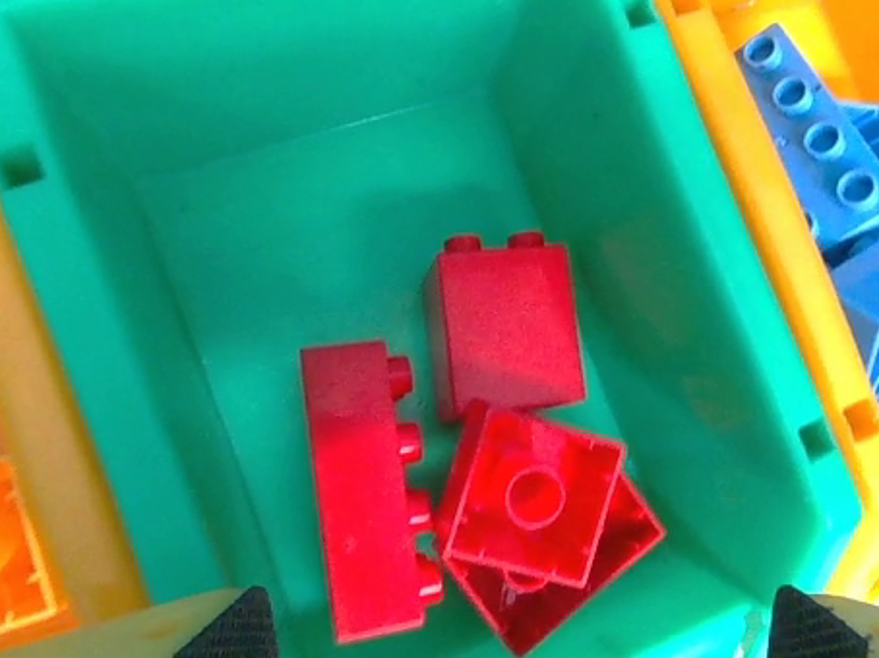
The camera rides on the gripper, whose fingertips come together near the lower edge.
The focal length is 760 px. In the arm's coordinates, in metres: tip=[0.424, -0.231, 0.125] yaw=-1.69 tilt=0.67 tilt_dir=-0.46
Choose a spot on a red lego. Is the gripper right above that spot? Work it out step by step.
Red lego: pixel (382, 583)
Where the gripper would land: (436, 561)
Error right in the picture ≈ -0.012 m
Error up in the picture ≈ -0.004 m
Picture right, in the arm's axes = (cos(yaw), sin(yaw)) = (cos(-1.69), sin(-1.69)) = (-0.119, -0.993)
Picture up, in the arm's axes = (-sin(yaw), cos(yaw)) = (0.993, -0.119)
Move = error right × picture right + error up × picture up = -0.012 × (-0.119, -0.993) + (-0.004) × (0.993, -0.119) = (-0.003, 0.012) m
Goal = tip + move = (0.424, -0.231) + (-0.003, 0.012) = (0.421, -0.219) m
Distance to move = √((-0.003)² + 0.012²) = 0.012 m
Lined up (within 0.02 m)? 0.012 < 0.02, so yes
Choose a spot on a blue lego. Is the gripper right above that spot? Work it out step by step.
Blue lego: pixel (850, 196)
Where the gripper would land: (436, 561)
Error right in the picture ≈ 0.099 m
Error up in the picture ≈ 0.087 m
Picture right, in the arm's axes = (cos(yaw), sin(yaw)) = (cos(-1.69), sin(-1.69)) = (-0.119, -0.993)
Picture up, in the arm's axes = (-sin(yaw), cos(yaw)) = (0.993, -0.119)
Move = error right × picture right + error up × picture up = 0.099 × (-0.119, -0.993) + 0.087 × (0.993, -0.119) = (0.075, -0.109) m
Goal = tip + move = (0.424, -0.231) + (0.075, -0.109) = (0.499, -0.340) m
Distance to move = √(0.075² + (-0.109)²) = 0.132 m
Lined up (within 0.02 m)? 0.132 ≥ 0.02, so no
